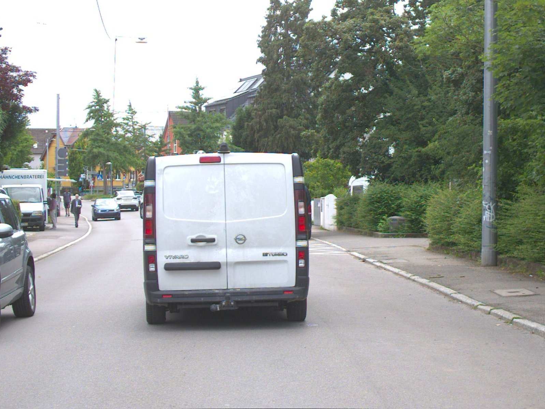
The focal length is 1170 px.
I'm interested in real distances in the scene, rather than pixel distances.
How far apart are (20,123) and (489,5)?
13124mm

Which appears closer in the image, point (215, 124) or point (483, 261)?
point (483, 261)

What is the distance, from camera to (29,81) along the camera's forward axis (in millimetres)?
32150

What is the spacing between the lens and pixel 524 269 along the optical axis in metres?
22.2

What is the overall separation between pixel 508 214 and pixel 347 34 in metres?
20.0

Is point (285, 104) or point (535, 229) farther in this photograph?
point (285, 104)

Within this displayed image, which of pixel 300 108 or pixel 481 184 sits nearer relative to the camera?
pixel 481 184

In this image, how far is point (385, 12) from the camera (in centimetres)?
4175

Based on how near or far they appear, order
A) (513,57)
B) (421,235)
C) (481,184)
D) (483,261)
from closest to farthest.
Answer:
(513,57)
(483,261)
(481,184)
(421,235)

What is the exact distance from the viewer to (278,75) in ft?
244

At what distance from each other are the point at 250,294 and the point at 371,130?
31.6 metres

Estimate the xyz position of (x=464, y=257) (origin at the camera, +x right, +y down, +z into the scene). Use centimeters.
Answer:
(443, 121, 2701)

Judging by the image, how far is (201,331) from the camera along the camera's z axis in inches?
502

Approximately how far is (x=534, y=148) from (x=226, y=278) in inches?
517

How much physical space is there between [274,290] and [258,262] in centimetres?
34

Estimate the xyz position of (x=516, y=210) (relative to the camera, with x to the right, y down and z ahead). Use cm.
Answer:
(495, 13, 2367)

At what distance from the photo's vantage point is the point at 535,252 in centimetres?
2122

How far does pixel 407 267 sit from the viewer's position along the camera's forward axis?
80.4 ft

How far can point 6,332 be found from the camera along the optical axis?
494 inches

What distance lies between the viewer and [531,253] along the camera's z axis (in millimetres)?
21644

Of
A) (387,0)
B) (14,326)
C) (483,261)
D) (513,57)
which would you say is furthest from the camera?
(387,0)

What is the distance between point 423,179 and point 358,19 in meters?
7.88

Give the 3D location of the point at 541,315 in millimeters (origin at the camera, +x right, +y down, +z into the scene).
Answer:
(3318, 1365, 14409)
